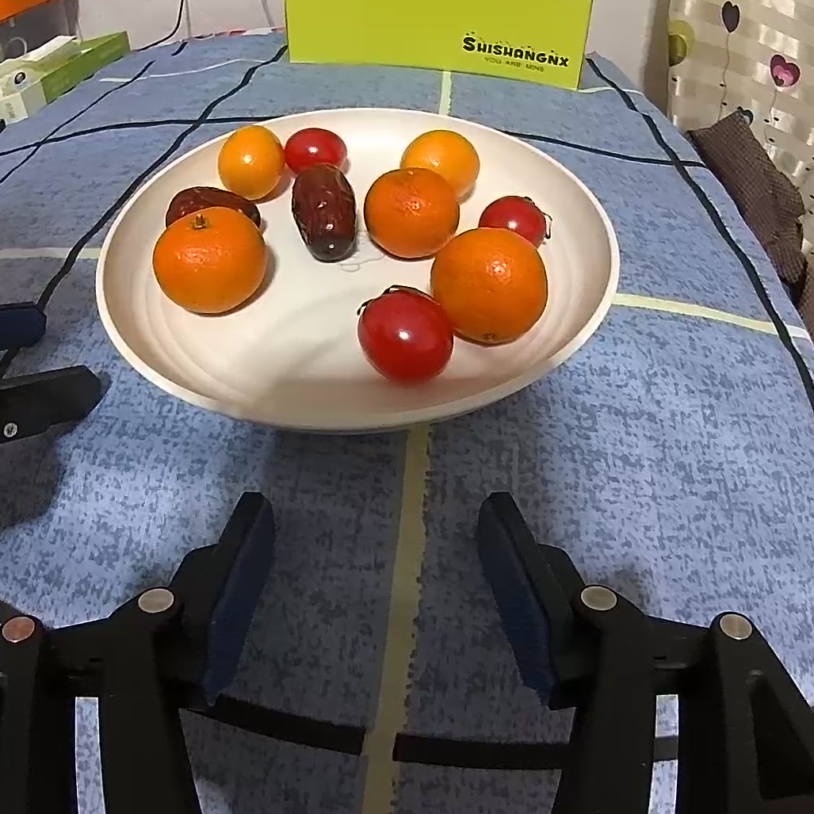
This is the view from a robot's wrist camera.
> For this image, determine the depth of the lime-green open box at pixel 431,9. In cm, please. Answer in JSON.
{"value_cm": 32.3}
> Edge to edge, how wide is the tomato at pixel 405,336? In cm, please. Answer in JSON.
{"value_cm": 2.6}
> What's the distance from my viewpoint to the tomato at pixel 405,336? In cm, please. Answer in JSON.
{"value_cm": 13.4}
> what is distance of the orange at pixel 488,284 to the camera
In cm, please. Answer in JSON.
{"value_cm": 13.2}
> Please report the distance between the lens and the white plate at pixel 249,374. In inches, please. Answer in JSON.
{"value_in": 5.9}
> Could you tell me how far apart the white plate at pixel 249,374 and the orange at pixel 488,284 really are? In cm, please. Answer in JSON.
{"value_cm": 7.8}
